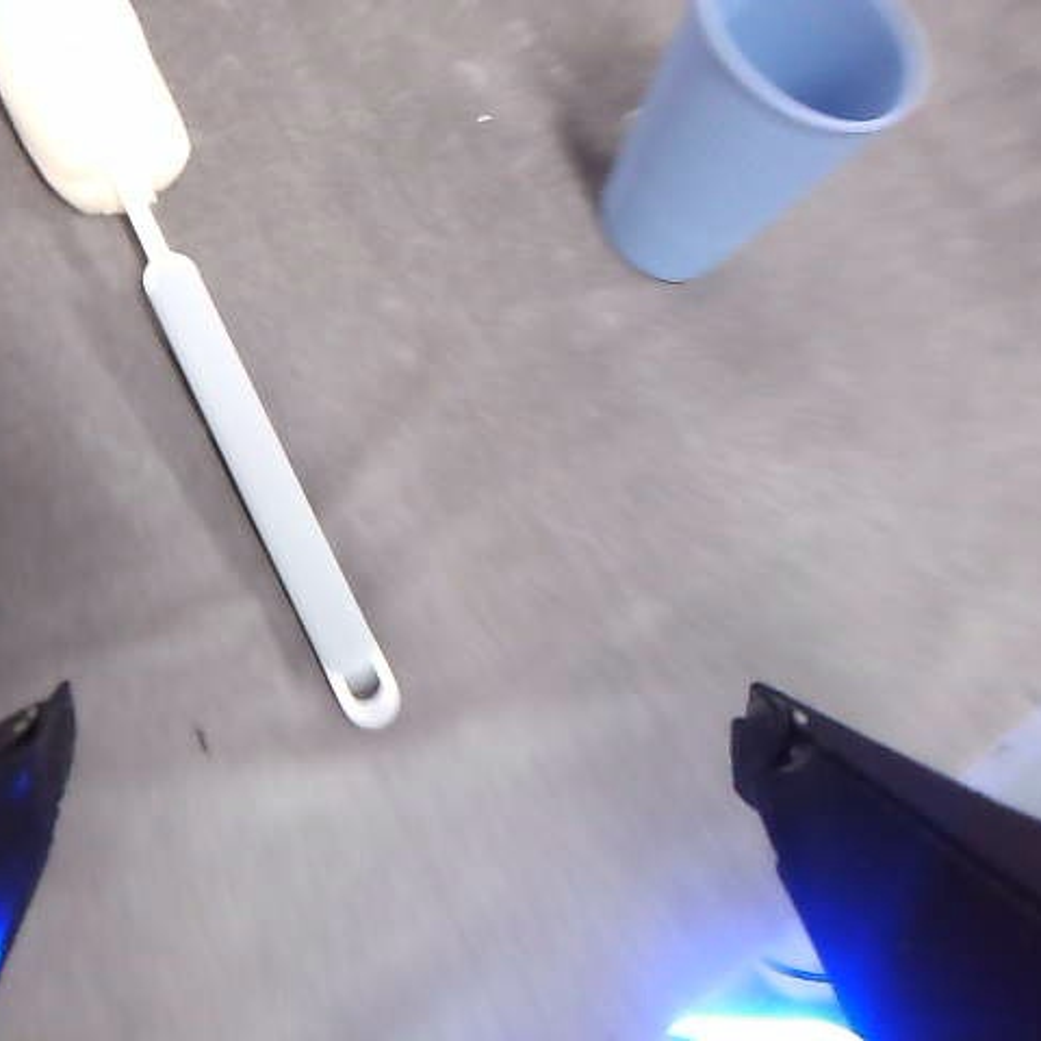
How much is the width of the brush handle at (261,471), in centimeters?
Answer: 2 cm
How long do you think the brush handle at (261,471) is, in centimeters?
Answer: 17 cm
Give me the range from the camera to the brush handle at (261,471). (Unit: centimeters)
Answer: 32 cm
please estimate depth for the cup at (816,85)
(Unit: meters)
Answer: 0.35 m
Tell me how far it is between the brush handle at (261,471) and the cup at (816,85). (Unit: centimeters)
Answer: 24 cm
